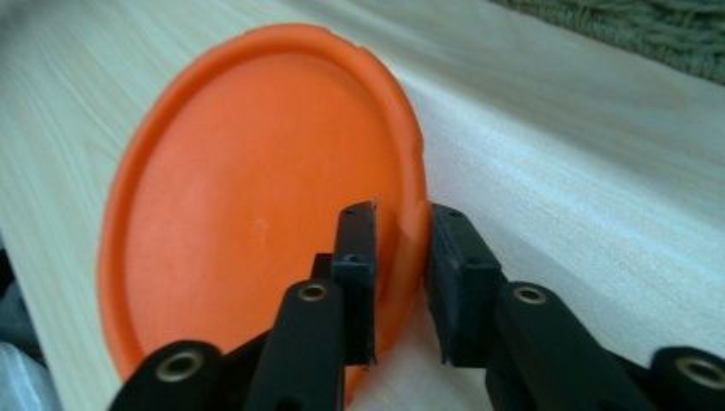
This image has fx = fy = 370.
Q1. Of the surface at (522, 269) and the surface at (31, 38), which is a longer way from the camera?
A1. The surface at (31, 38) is deeper.

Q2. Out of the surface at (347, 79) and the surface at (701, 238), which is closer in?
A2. The surface at (701, 238) is nearer.

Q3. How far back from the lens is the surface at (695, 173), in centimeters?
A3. Somewhere near 11.2 cm.

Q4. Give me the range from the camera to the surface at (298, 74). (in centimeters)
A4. About 15.8 cm.

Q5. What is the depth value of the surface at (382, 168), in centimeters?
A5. Somewhere near 11.6 cm.

